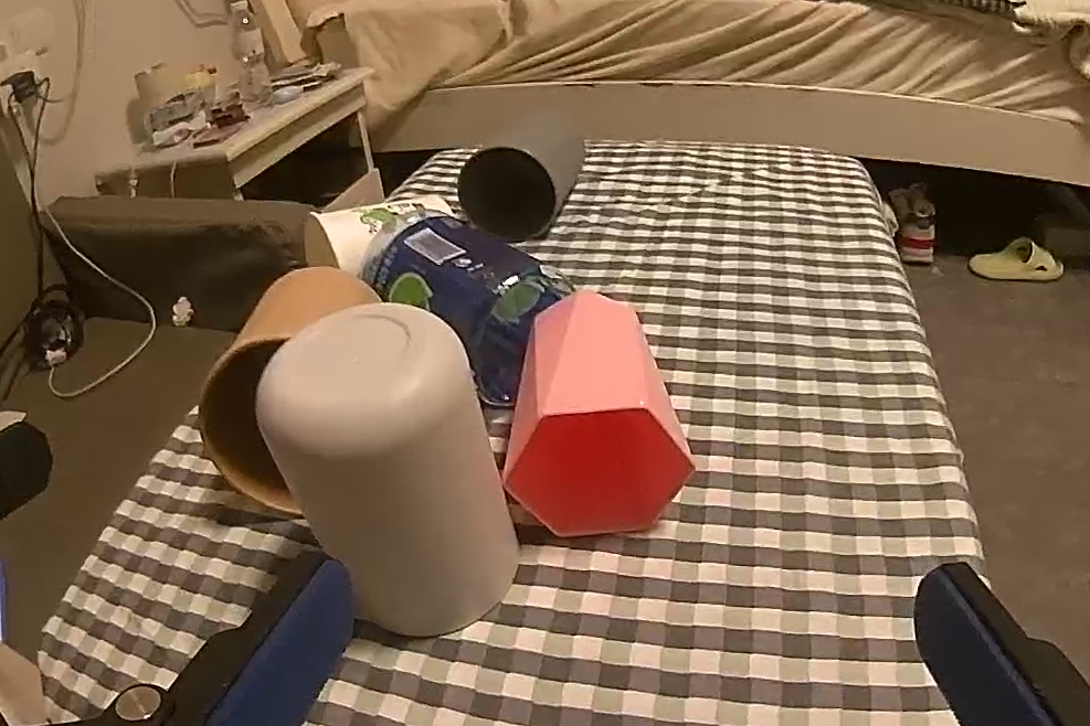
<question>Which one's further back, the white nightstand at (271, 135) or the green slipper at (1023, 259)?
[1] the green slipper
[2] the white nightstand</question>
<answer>1</answer>
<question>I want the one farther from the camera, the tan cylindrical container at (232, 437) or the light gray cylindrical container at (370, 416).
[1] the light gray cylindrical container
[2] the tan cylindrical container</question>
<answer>2</answer>
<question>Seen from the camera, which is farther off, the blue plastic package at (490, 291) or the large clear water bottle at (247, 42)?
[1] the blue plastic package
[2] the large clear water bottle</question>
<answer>2</answer>
